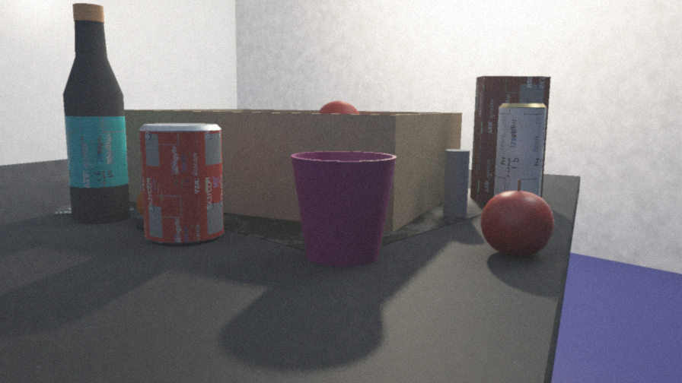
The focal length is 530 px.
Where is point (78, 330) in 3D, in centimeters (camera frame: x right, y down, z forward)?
(-15.1, 8.0, 30.5)

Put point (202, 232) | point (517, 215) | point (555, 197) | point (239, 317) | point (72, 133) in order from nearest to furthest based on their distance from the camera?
point (239, 317), point (517, 215), point (202, 232), point (72, 133), point (555, 197)

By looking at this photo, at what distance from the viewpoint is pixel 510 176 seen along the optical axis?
24.25 inches

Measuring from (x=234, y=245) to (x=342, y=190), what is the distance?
0.14 meters

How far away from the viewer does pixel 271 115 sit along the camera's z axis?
588 millimetres

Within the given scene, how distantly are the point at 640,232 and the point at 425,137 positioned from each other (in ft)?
7.92

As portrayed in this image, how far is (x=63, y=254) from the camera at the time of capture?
0.45 meters

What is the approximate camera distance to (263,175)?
0.60 meters

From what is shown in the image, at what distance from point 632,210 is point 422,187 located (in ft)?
7.86

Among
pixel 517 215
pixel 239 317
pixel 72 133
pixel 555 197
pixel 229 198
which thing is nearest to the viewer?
pixel 239 317

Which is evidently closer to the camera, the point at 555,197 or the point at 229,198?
the point at 229,198

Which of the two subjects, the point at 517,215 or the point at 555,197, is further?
the point at 555,197

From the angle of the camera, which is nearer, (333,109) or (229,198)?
(229,198)

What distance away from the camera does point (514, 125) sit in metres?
0.60

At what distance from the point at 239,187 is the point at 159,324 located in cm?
31.8

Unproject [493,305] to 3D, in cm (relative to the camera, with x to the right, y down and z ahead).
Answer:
(10.1, 7.6, 34.9)

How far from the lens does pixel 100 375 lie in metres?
0.26

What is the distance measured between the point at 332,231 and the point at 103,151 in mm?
293

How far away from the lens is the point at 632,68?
2.54 metres

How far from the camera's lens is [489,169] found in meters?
0.71

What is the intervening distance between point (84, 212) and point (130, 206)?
0.317 ft

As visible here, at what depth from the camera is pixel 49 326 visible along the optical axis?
0.31m

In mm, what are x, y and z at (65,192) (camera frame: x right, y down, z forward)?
(-400, 2, 766)
